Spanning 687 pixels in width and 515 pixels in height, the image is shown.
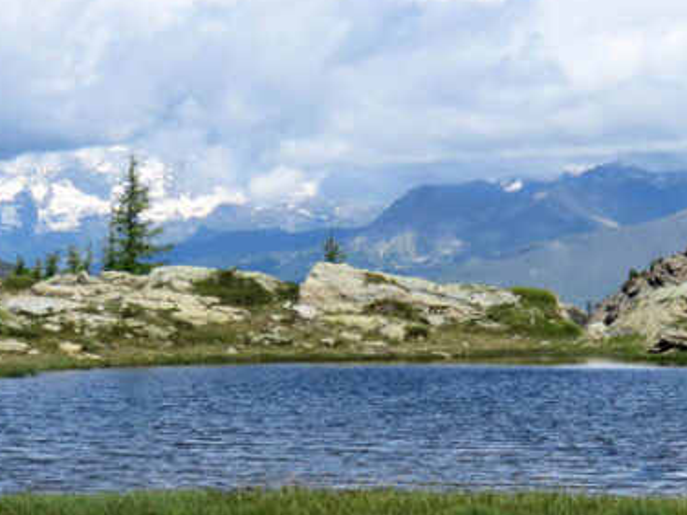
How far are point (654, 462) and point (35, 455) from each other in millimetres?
25267

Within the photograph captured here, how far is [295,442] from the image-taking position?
4806 cm

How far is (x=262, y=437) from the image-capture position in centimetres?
5022

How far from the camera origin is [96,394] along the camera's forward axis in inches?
2820

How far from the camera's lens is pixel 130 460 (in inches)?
1669

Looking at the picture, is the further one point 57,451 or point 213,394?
point 213,394

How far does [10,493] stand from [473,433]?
24.5 m

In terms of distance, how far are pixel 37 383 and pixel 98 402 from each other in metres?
15.7

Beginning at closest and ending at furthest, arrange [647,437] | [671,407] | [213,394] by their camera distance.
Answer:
[647,437]
[671,407]
[213,394]

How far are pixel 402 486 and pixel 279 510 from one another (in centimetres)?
879

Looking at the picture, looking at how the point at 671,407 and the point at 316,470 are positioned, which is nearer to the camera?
the point at 316,470

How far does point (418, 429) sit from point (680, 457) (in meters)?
14.7

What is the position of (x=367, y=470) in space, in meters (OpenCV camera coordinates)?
(0.91, 8.10, 39.42)

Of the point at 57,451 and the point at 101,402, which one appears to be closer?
the point at 57,451

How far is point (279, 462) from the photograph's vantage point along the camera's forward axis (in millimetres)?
41733

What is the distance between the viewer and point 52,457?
43.2 meters

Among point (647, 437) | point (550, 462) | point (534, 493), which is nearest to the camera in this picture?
point (534, 493)

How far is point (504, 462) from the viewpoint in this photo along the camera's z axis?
41082 mm

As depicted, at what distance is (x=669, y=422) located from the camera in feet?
177

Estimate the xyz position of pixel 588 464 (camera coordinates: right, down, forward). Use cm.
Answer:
(961, 811, 4021)

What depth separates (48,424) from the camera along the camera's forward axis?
54.4 metres

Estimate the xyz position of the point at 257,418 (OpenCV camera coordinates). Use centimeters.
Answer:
(-477, 897, 5781)

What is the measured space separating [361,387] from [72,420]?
27483mm
